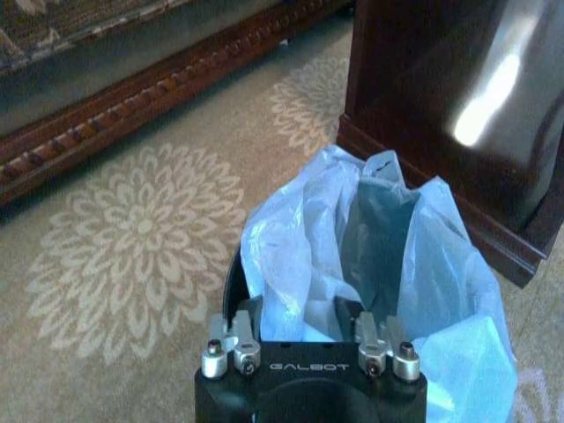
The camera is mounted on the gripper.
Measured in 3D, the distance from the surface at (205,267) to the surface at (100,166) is 38.2 cm.
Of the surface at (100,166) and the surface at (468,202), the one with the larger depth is the surface at (100,166).
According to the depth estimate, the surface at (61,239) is 60.1 cm from the camera.
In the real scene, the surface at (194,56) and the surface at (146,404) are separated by 58.4 cm, point to point.
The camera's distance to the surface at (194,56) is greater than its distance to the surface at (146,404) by 27.8 cm.
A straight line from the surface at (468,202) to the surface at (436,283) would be 39.5 cm long.
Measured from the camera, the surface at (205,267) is 56.3 cm away.
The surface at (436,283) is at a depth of 22.4 cm.
